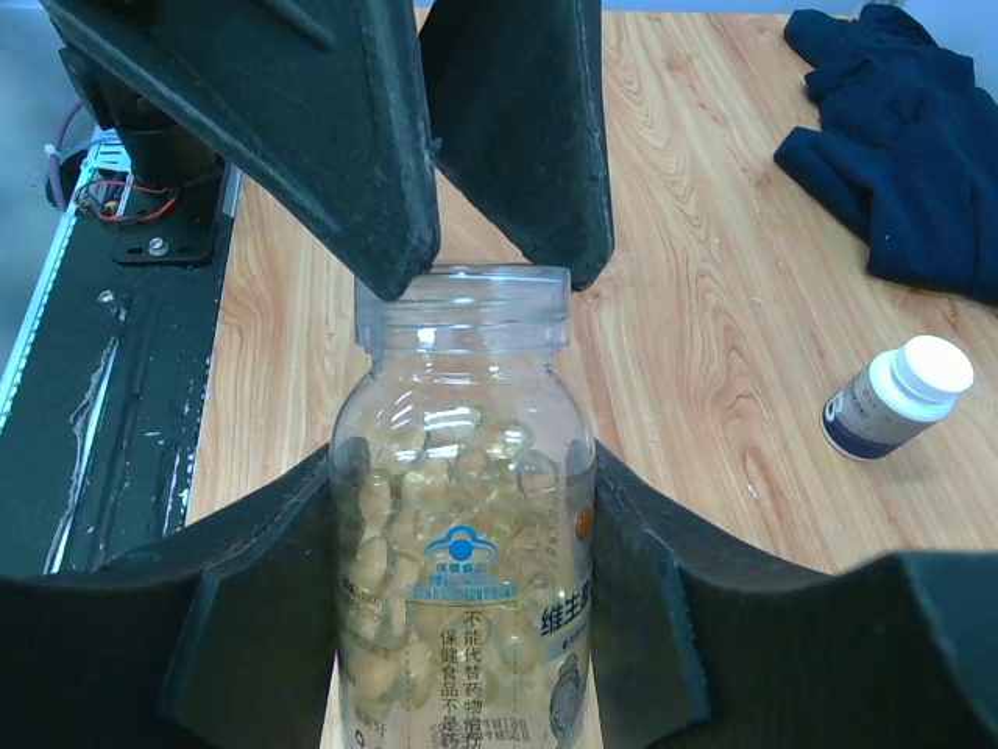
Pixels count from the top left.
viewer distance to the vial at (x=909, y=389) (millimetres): 350
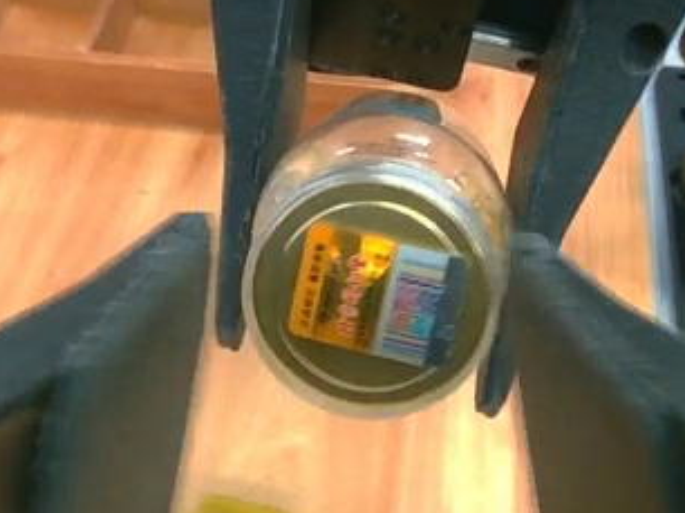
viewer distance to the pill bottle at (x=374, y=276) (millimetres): 133
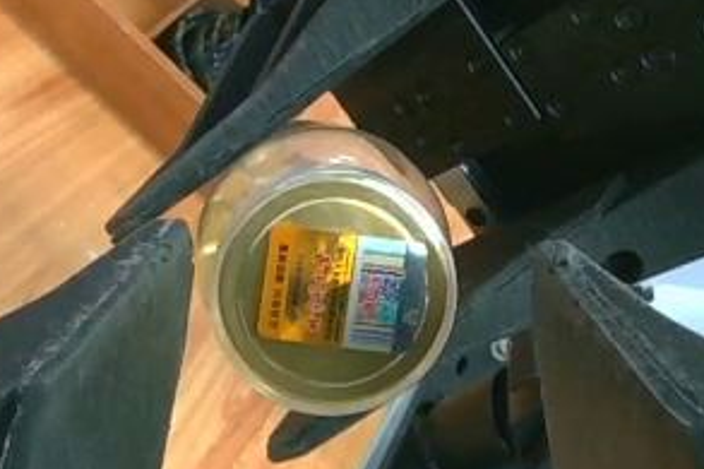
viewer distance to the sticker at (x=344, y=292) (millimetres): 148
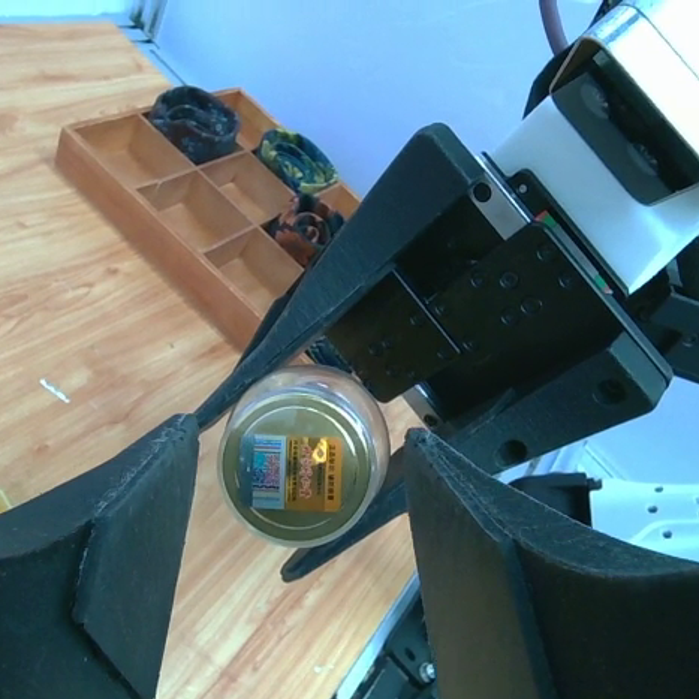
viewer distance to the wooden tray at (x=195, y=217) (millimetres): 592
